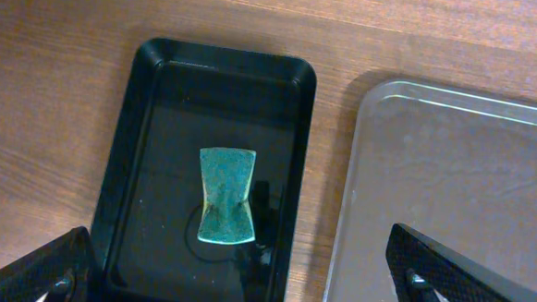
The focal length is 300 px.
For alignment with the green sponge @ (225, 228), would you move the gripper left or right?
[A] right
[B] left
B
Suppose you drive the end effector forward by 3.3in. Would you still come up short of the green sponge @ (225, 228)?
[A] No
[B] Yes
B
